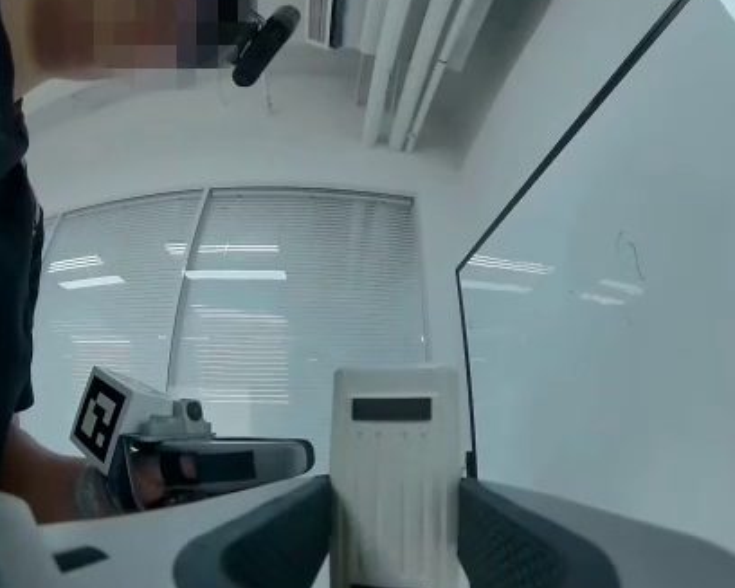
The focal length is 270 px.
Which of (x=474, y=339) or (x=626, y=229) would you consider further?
(x=474, y=339)

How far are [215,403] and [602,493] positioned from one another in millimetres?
1257

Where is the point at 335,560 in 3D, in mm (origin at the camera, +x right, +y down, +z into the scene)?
(-14, 99, 73)

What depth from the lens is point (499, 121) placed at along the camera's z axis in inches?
45.50

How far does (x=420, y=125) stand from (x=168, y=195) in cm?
143.4

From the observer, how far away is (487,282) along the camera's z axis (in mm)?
713

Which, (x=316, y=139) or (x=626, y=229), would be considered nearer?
(x=626, y=229)

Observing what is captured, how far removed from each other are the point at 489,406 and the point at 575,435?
0.304 m

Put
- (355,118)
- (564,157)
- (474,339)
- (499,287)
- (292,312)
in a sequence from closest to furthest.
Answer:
(564,157)
(499,287)
(474,339)
(292,312)
(355,118)

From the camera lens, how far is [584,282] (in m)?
0.378

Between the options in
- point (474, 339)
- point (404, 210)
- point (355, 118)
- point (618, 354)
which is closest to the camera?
point (618, 354)

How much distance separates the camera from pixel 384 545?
0.073m

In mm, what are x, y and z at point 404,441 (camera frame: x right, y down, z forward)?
(13, 55, 91)

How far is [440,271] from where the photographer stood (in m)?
1.330

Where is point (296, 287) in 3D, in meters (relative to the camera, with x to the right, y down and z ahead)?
(-0.320, -0.032, 1.227)

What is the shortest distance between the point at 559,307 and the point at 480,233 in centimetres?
95.9

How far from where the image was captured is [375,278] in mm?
1284

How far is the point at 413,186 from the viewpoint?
4.994 feet

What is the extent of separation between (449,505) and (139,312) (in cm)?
150.5

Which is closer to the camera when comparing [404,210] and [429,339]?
[429,339]

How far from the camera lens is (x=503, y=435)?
0.543 meters

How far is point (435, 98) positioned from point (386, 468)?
2.149m

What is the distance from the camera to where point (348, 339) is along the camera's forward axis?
1.161 metres
